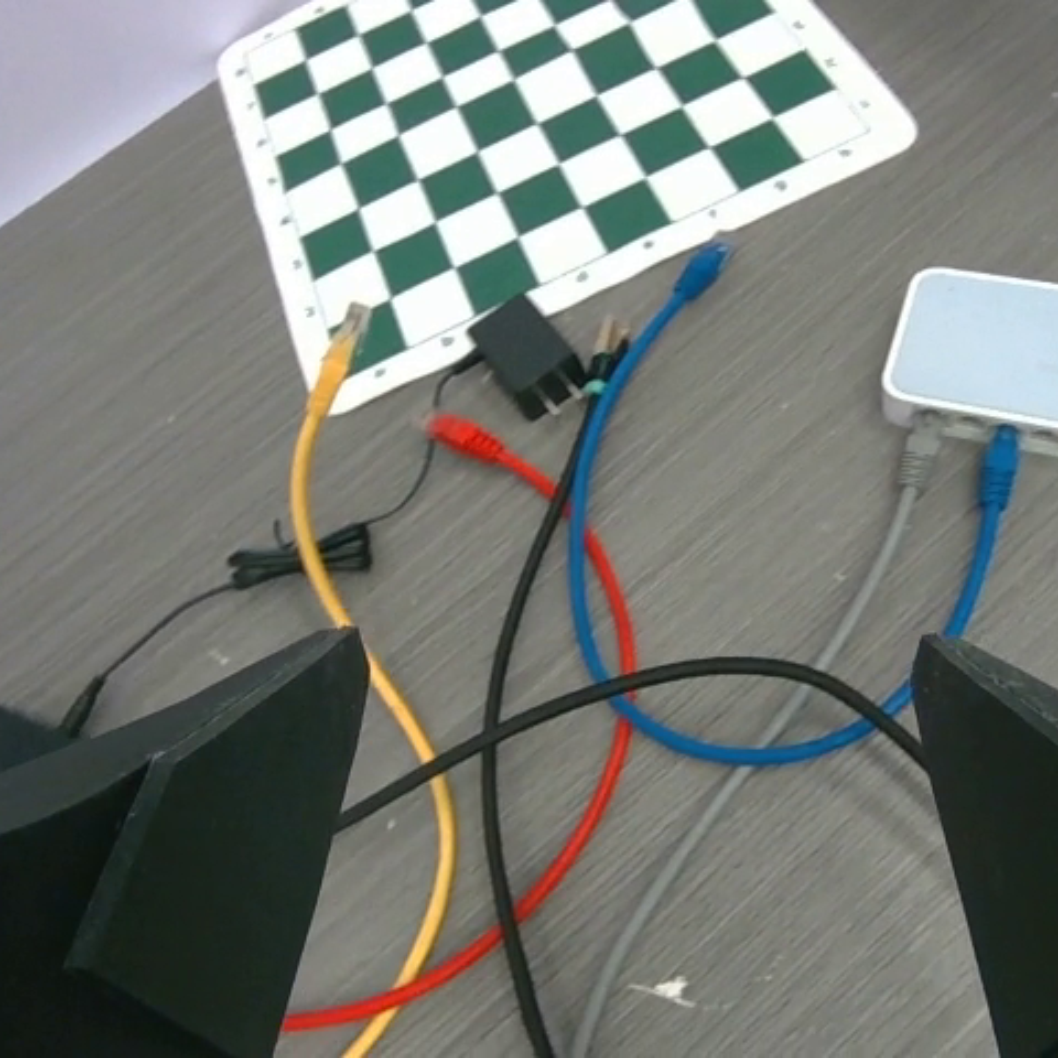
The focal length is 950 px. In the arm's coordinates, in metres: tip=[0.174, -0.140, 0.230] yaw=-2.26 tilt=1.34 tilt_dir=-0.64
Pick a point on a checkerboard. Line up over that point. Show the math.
Checkerboard: pixel (558, 133)
Spot straight below the gripper: (768, 853)
Offset right in the image ≈ -0.094 m
Offset up in the image ≈ 0.380 m
Image right, in the arm's axes = (cos(yaw), sin(yaw)) = (cos(-2.26), sin(-2.26)) = (-0.636, -0.772)
Image up, in the arm's axes = (-sin(yaw), cos(yaw)) = (0.772, -0.636)
Move = offset right * image right + offset up * image up = -0.094 * (-0.636, -0.772) + 0.380 * (0.772, -0.636) = (0.353, -0.169) m
New position = tip + move = (0.174, -0.140) + (0.353, -0.169) = (0.527, -0.309) m
Length of the move = sqrt(0.353^2 + (-0.169)^2) = 0.391 m
Lined up to begin with (within 0.02 m)? 0.391 >= 0.02, so no
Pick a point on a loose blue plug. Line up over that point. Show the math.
Loose blue plug: pixel (702, 270)
Spot straight below the gripper: (768, 853)
Offset right in the image ≈ -0.016 m
Offset up in the image ≈ 0.262 m
Image right, in the arm's axes = (cos(yaw), sin(yaw)) = (cos(-2.26), sin(-2.26)) = (-0.636, -0.772)
Image up, in the arm's axes = (-sin(yaw), cos(yaw)) = (0.772, -0.636)
Move = offset right * image right + offset up * image up = -0.016 * (-0.636, -0.772) + 0.262 * (0.772, -0.636) = (0.212, -0.154) m
New position = tip + move = (0.174, -0.140) + (0.212, -0.154) = (0.386, -0.294) m
Length of the move = sqrt(0.212^2 + (-0.154)^2) = 0.262 m
Lined up to begin with (within 0.02 m)? 0.262 >= 0.02, so no
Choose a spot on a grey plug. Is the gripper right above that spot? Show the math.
Grey plug: pixel (918, 459)
Spot straight below the gripper: (768, 853)
Offset right in the image ≈ 0.070 m
Offset up in the image ≈ 0.149 m
Image right, in the arm's axes = (cos(yaw), sin(yaw)) = (cos(-2.26), sin(-2.26)) = (-0.636, -0.772)
Image up, in the arm's axes = (-sin(yaw), cos(yaw)) = (0.772, -0.636)
Move = offset right * image right + offset up * image up = 0.070 * (-0.636, -0.772) + 0.149 * (0.772, -0.636) = (0.071, -0.149) m
New position = tip + move = (0.174, -0.140) + (0.071, -0.149) = (0.245, -0.289) m
Length of the move = sqrt(0.071^2 + (-0.149)^2) = 0.165 m
Lined up (within 0.02 m)? 0.165 >= 0.02, so no
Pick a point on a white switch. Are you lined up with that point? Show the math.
White switch: pixel (1028, 353)
Spot straight below the gripper: (768, 853)
Offset right in the image ≈ 0.118 m
Offset up in the image ≈ 0.187 m
Image right, in the arm's axes = (cos(yaw), sin(yaw)) = (cos(-2.26), sin(-2.26)) = (-0.636, -0.772)
Image up, in the arm's axes = (-sin(yaw), cos(yaw)) = (0.772, -0.636)
Move = offset right * image right + offset up * image up = 0.118 * (-0.636, -0.772) + 0.187 * (0.772, -0.636) = (0.069, -0.210) m
New position = tip + move = (0.174, -0.140) + (0.069, -0.210) = (0.243, -0.350) m
Length of the move = sqrt(0.069^2 + (-0.210)^2) = 0.221 m
Lined up (within 0.02 m)? 0.221 >= 0.02, so no
